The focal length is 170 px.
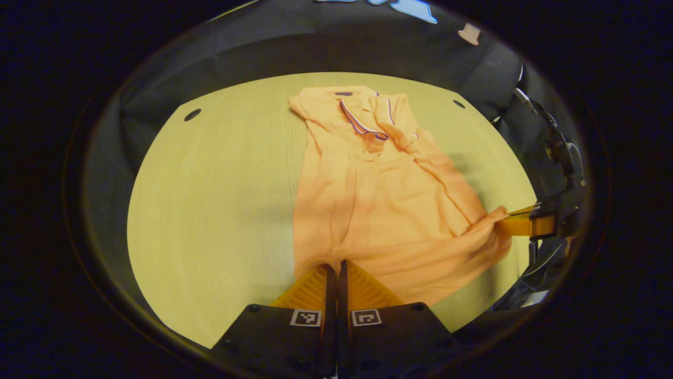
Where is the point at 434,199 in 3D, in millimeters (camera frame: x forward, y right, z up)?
(221, 147, -11)

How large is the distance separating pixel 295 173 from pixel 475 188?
325 millimetres

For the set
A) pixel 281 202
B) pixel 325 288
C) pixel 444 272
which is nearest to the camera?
pixel 325 288

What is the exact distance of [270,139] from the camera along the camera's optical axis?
25.3 cm

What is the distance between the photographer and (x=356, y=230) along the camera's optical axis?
19.0 cm

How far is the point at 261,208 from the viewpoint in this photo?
19.8cm

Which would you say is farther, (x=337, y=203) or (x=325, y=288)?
(x=337, y=203)

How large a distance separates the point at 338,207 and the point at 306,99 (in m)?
0.25

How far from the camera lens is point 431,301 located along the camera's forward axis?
4.83 inches

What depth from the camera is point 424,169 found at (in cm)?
24.2

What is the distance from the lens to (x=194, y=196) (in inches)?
7.62

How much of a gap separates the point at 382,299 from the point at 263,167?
23.0 centimetres

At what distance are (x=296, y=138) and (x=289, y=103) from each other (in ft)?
0.34

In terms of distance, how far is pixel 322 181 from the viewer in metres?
0.21

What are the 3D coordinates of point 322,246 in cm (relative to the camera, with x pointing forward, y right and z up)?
(17.8, -1.5, -6.8)

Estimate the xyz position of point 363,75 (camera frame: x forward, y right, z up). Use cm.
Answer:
(41.7, 8.8, 43.7)

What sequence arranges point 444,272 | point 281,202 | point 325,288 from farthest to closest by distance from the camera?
point 281,202
point 444,272
point 325,288

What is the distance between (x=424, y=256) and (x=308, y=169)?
18.6 centimetres

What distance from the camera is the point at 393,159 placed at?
0.24 meters

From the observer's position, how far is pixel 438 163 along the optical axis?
24.3cm

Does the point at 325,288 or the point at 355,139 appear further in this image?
the point at 355,139

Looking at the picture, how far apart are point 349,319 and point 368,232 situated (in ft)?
0.45
